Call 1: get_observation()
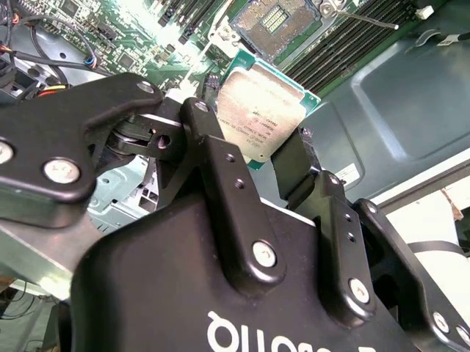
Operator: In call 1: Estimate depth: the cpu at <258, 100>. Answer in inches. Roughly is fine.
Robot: approximately 6 inches
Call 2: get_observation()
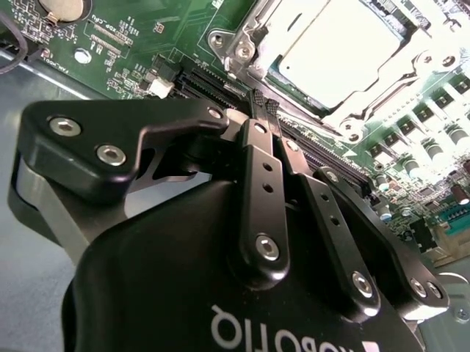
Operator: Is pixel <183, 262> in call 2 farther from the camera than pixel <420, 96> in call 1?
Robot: no
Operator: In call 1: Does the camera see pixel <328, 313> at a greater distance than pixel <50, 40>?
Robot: no
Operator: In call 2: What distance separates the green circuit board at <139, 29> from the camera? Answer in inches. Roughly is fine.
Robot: approximately 5 inches
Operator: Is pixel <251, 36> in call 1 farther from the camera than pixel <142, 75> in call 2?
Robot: yes
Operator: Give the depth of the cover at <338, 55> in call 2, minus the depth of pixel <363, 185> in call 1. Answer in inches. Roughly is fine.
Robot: -3 inches
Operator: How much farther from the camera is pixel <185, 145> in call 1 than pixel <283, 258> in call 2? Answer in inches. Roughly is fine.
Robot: 2 inches
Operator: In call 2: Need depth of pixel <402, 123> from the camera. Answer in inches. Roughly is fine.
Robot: approximately 6 inches
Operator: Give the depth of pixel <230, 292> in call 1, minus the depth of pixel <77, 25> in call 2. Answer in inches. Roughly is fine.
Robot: -3 inches
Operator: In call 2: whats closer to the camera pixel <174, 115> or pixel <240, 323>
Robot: pixel <240, 323>
